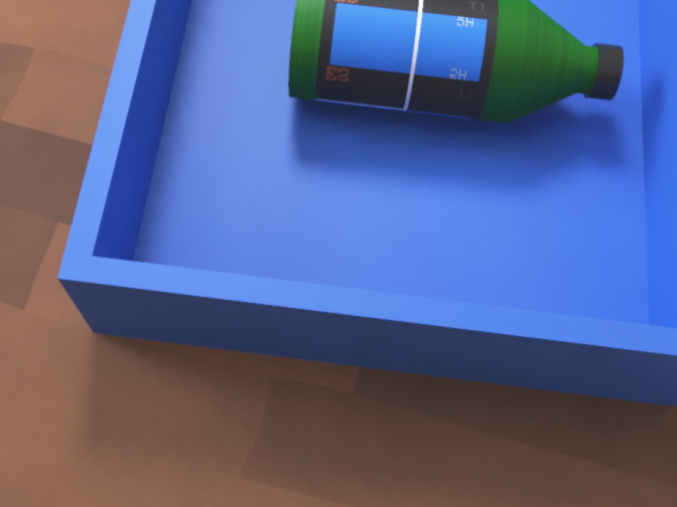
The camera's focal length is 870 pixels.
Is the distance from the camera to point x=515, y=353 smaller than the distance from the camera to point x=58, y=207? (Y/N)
Y

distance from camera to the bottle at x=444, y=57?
0.453 m

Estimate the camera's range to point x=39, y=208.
0.475 m

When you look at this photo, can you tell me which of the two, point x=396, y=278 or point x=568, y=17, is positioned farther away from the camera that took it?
point x=568, y=17

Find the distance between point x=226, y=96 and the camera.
0.507 m

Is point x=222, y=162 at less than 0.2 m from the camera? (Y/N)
N

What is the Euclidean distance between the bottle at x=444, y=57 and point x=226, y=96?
0.133 m

